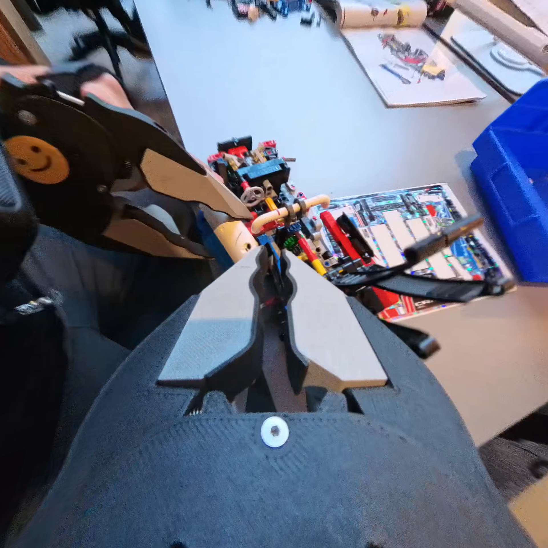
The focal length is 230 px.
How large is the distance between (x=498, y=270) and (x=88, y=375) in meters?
0.496

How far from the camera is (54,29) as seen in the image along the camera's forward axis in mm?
1574

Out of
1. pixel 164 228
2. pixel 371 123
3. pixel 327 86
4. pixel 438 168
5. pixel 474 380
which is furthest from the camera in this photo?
pixel 327 86

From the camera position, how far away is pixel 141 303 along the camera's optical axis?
354 mm

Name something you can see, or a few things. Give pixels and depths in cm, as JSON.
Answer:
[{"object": "blue bin", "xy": [516, 192], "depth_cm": 26.3}, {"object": "open booklet", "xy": [415, 68], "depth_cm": 42.8}, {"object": "Lego model", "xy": [267, 177], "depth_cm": 20.4}, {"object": "colourful printed sheet", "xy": [415, 225], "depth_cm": 28.3}]

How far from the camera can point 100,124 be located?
5.01 inches

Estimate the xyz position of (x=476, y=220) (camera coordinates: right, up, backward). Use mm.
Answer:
(102, 27, -116)

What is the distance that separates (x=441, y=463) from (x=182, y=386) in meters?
0.063

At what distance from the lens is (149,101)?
1369 mm

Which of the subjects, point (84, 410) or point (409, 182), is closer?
point (84, 410)

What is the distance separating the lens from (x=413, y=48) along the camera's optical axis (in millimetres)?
454

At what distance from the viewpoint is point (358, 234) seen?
0.599 ft

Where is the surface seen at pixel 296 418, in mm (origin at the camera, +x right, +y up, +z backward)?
(5, -33, -52)

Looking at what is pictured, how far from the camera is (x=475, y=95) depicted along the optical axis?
0.404 metres

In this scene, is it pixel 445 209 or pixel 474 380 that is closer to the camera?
pixel 474 380

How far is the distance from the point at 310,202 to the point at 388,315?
141 millimetres

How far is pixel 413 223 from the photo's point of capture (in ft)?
0.933

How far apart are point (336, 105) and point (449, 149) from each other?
18.5cm
